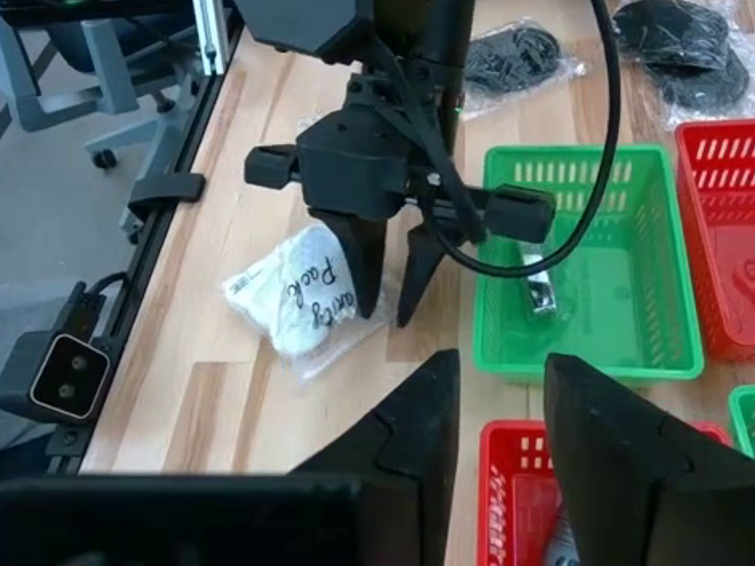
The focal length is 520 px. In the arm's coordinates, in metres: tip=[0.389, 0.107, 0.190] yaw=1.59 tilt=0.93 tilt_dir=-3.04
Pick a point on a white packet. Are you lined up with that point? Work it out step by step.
White packet: pixel (295, 291)
Going straight down, the gripper lands at: (512, 510)
Gap right in the picture ≈ -0.132 m
Gap up in the picture ≈ 0.131 m
Picture right, in the arm's axes = (cos(yaw), sin(yaw)) = (cos(1.59), sin(1.59)) = (-0.019, 1.000)
Picture up, in the arm's axes = (-sin(yaw), cos(yaw)) = (-1.000, -0.019)
Move = gap right * picture right + gap up * picture up = -0.132 * (-0.019, 1.000) + 0.131 * (-1.000, -0.019) = (-0.128, -0.134) m
New position = tip + move = (0.389, 0.107) + (-0.128, -0.134) = (0.261, -0.027) m
Length of the move = sqrt((-0.128)^2 + (-0.134)^2) = 0.185 m
Lined up (within 0.02 m)? 0.185 >= 0.02, so no
